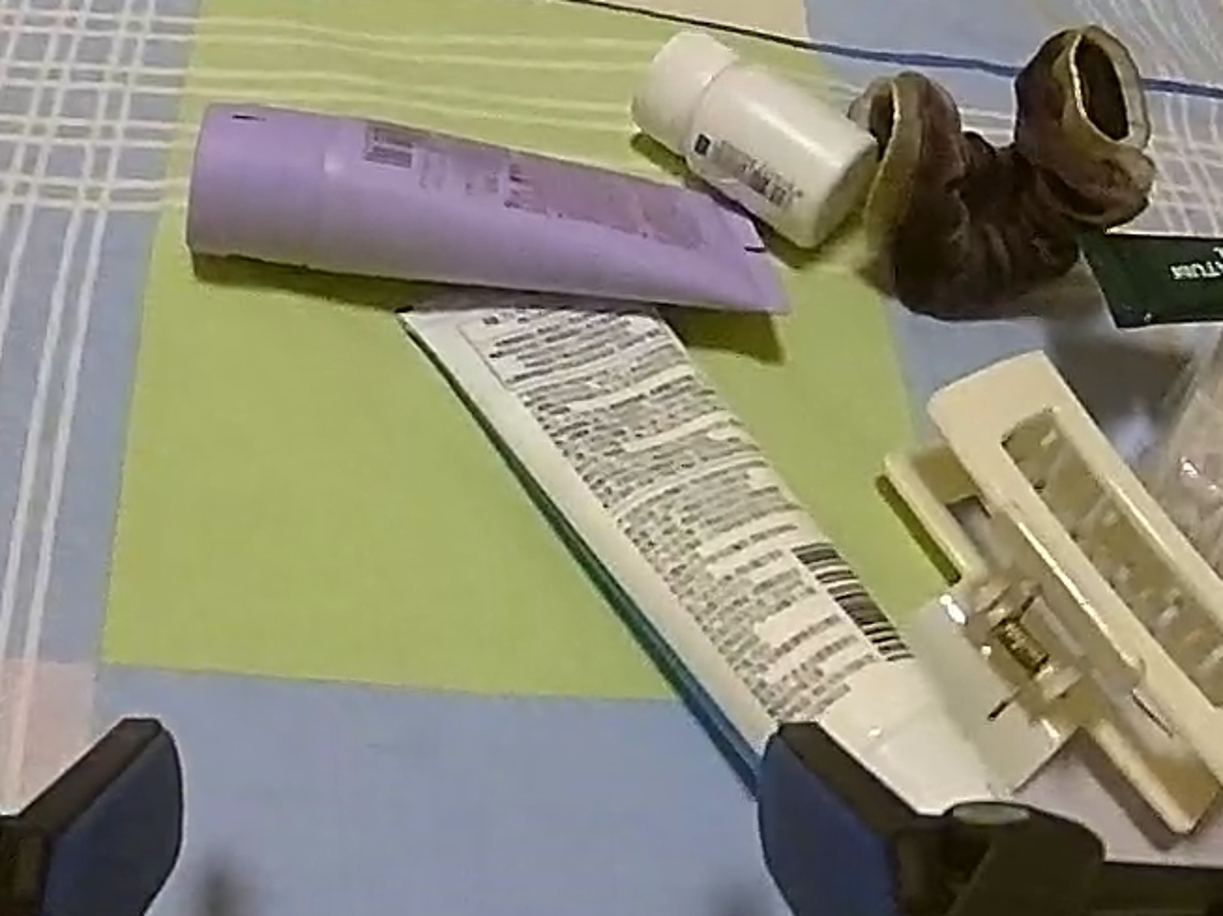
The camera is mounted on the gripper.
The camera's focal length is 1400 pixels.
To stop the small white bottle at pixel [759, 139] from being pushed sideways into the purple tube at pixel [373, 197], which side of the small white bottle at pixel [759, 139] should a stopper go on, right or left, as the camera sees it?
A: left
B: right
A
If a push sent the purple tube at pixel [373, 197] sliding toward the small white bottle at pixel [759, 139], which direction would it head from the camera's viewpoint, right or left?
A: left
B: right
B
